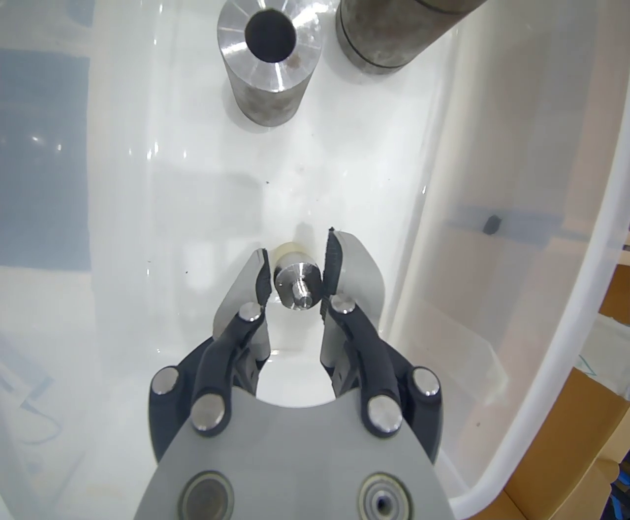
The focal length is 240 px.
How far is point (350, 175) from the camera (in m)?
0.15
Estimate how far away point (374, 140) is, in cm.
14.5
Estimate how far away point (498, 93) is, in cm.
11.1
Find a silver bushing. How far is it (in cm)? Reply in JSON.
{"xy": [269, 63], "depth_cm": 8.3}
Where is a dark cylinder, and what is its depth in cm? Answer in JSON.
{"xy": [394, 35], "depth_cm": 9.7}
